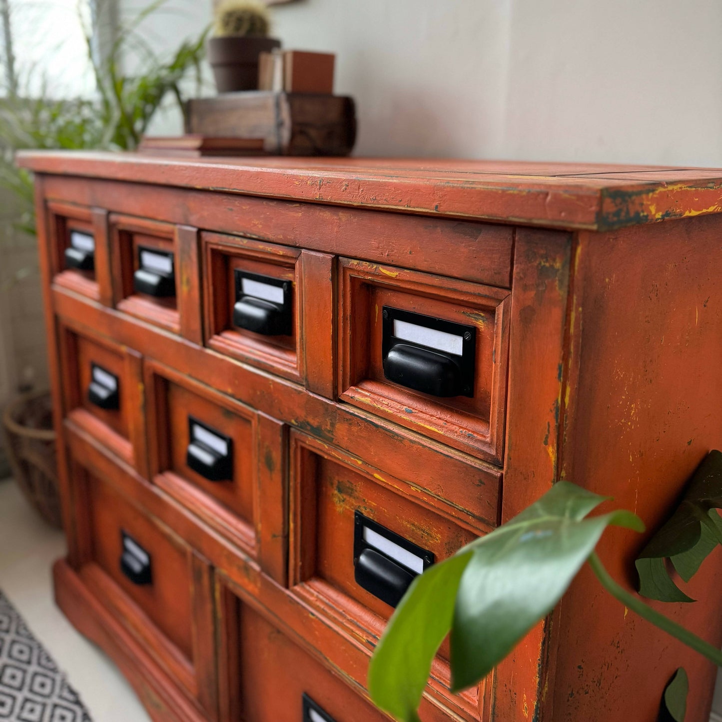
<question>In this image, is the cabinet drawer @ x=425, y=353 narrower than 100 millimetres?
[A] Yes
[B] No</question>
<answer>B</answer>
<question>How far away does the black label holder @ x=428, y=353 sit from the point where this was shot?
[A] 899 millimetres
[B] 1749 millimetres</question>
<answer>A</answer>
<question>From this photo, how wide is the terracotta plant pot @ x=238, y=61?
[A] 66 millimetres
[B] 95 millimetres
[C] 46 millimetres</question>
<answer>B</answer>
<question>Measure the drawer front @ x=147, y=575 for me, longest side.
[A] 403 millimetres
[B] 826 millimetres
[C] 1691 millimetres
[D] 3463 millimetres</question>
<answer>A</answer>
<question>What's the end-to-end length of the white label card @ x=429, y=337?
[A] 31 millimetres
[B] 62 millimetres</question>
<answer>B</answer>
